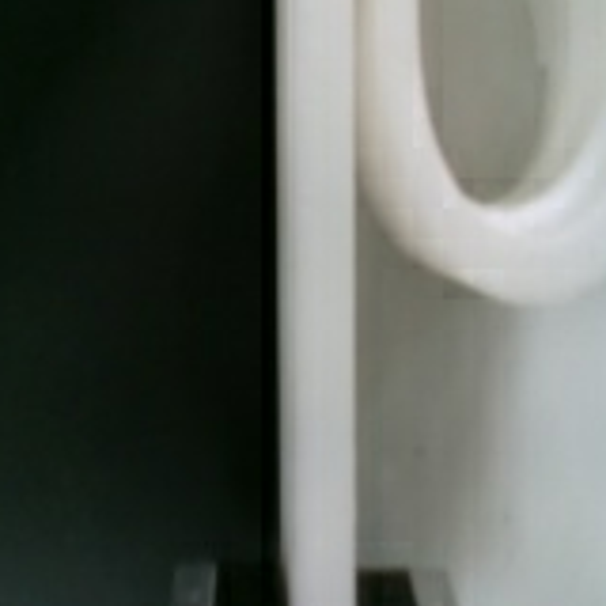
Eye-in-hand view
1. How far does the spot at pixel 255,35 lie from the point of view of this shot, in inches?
4.0 in from the camera.
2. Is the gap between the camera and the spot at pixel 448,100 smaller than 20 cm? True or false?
True.
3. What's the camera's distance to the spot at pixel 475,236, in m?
About 0.065 m.
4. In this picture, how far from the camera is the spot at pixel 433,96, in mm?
Around 82 mm.
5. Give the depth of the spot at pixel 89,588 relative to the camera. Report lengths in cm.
Around 10.5 cm.
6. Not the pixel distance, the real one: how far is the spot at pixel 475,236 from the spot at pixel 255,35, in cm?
It's about 5.0 cm.
